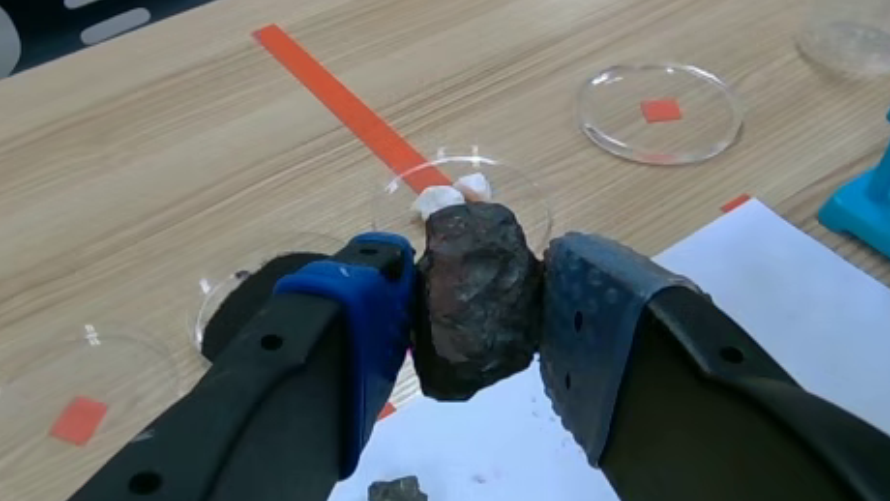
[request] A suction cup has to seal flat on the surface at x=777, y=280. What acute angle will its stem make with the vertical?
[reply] around 1°
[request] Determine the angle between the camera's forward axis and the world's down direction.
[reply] around 44°
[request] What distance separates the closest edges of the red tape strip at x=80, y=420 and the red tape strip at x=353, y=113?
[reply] around 19.4 cm
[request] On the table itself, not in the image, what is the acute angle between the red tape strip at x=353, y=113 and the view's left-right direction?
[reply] around 53°
